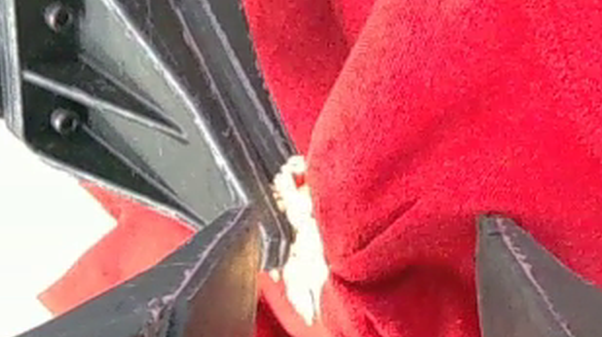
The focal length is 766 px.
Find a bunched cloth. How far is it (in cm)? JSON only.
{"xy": [569, 62], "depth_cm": 17.4}
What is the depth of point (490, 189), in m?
0.175
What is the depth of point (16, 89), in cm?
18.8
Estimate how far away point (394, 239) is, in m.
0.174
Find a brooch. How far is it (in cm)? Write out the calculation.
Pixel: (301, 257)
Edge pixels: (284, 162), (315, 321)
Size in pixels = √((315 − 284)² + (321 − 162)²) = 162 px
Actual size ≈ 3.9 cm
Depth = focal length × actual size ÷ size in pixels = 766 × 3.9 ÷ 162 = 18.4 cm
